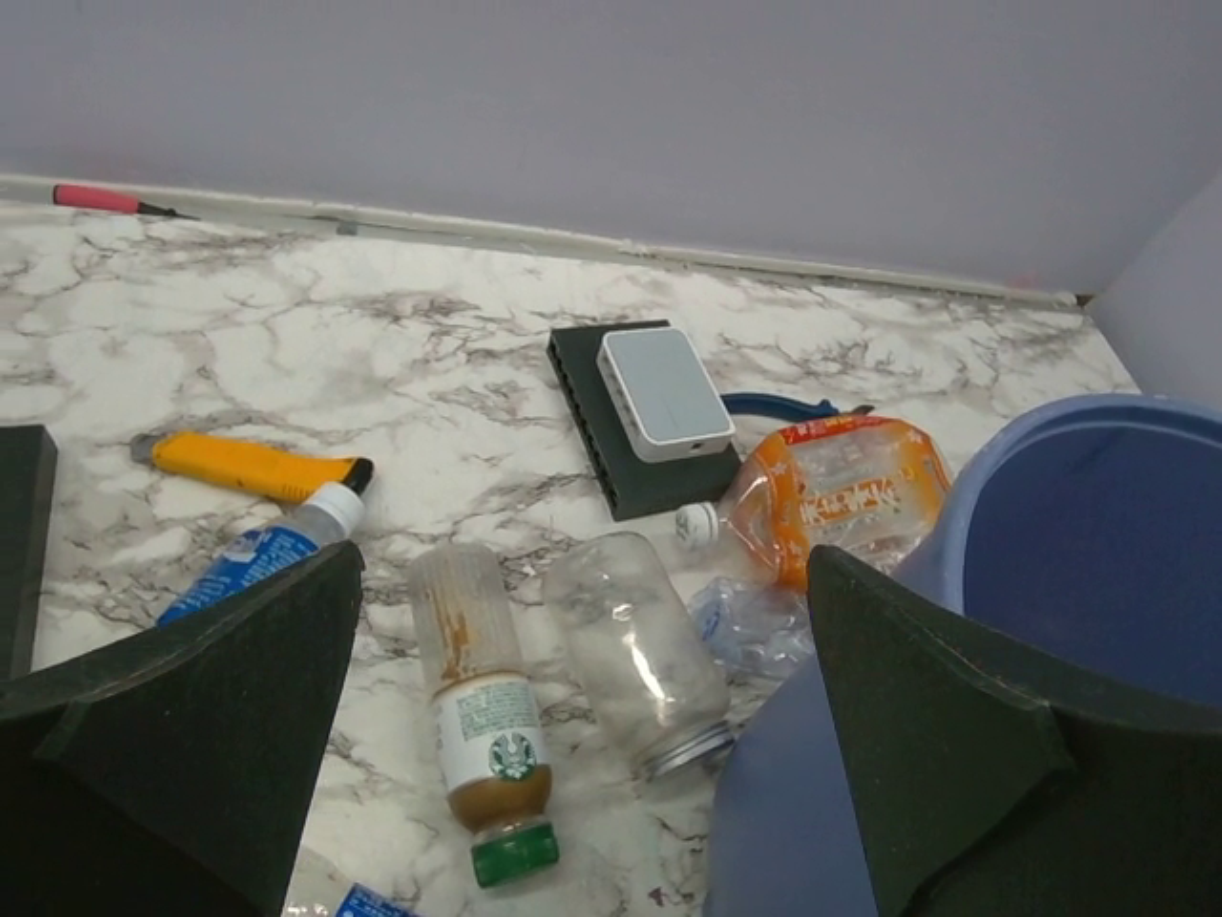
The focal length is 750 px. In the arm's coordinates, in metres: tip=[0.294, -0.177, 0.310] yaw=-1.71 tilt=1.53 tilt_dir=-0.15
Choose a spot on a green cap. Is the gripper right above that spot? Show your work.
Green cap: pixel (506, 858)
Going straight down, the gripper lands at: (455, 851)
Offset right in the image ≈ 0.020 m
Offset up in the image ≈ -0.009 m
Image right, in the arm's axes = (cos(yaw), sin(yaw)) = (cos(-1.71), sin(-1.71)) = (-0.139, -0.990)
Image up, in the arm's axes = (-sin(yaw), cos(yaw)) = (0.990, -0.139)
Move = offset right × image right + offset up × image up = 0.020 × (-0.139, -0.990) + (-0.009) × (0.990, -0.139) = (-0.012, -0.019) m
New position = tip + move = (0.294, -0.177) + (-0.012, -0.019) = (0.282, -0.196) m
Length of the move = √((-0.012)² + (-0.019)²) = 0.022 m
Lined up (within 0.02 m)? 0.022 ≥ 0.02, so no
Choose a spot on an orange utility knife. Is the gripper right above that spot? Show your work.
Orange utility knife: pixel (260, 469)
Going straight down, the gripper lands at: (455, 851)
Offset right in the image ≈ -0.144 m
Offset up in the image ≈ 0.198 m
Image right, in the arm's axes = (cos(yaw), sin(yaw)) = (cos(-1.71), sin(-1.71)) = (-0.139, -0.990)
Image up, in the arm's axes = (-sin(yaw), cos(yaw)) = (0.990, -0.139)
Move = offset right × image right + offset up × image up = -0.144 × (-0.139, -0.990) + 0.198 × (0.990, -0.139) = (0.216, 0.115) m
New position = tip + move = (0.294, -0.177) + (0.216, 0.115) = (0.510, -0.062) m
Length of the move = √(0.216² + 0.115²) = 0.245 m
Lined up (within 0.02 m)? 0.245 ≥ 0.02, so no
